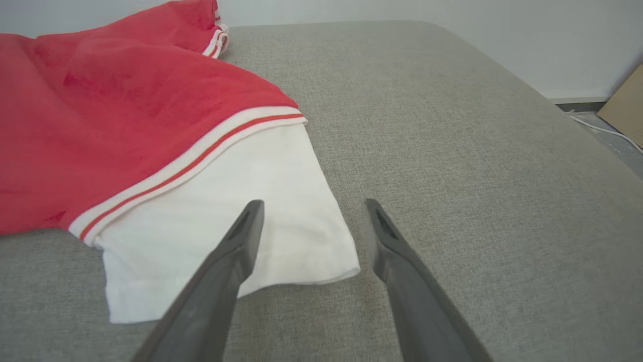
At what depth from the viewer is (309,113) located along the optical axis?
197 millimetres

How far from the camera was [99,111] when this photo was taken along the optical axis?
0.578 feet

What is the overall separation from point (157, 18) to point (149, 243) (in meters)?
0.236

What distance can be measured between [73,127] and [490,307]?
0.907ft

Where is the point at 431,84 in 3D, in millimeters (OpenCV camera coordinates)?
(108, -94, 238)

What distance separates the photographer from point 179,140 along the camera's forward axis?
156 millimetres

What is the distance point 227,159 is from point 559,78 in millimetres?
1001

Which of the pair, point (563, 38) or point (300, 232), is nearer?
point (300, 232)

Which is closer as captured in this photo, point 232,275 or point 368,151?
point 232,275

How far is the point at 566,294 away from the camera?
0.399ft

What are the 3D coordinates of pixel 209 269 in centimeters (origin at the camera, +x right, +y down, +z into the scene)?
(-3.2, 2.6, 7.1)

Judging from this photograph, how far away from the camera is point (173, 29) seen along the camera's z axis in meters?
0.228

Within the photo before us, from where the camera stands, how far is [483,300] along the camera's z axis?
0.122m

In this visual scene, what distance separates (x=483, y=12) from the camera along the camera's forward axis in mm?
547

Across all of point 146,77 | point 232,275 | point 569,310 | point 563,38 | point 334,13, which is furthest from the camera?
point 563,38

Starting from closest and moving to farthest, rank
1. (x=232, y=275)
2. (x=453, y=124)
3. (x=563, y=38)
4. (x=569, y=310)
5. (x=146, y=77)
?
1. (x=232, y=275)
2. (x=569, y=310)
3. (x=146, y=77)
4. (x=453, y=124)
5. (x=563, y=38)

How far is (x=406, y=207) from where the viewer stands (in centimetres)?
15.0

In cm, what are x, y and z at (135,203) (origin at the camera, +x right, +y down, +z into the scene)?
(-9.8, 1.2, 12.8)

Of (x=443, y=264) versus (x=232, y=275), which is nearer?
(x=232, y=275)

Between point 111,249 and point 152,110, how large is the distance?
0.333 feet

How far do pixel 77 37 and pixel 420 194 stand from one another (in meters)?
0.360

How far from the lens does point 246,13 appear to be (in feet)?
1.596

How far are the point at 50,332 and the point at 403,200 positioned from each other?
19.3 cm
